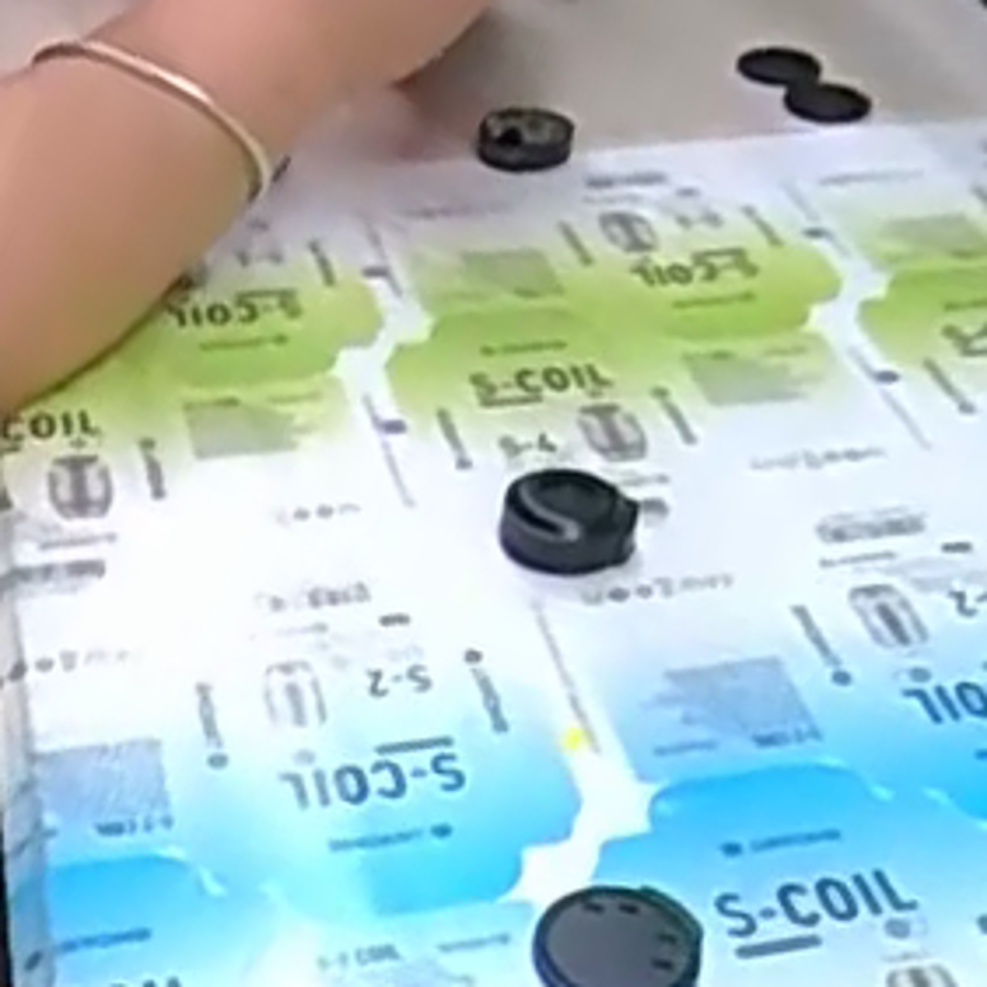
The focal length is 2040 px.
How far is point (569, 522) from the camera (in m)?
0.461
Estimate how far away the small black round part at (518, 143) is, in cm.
63.9
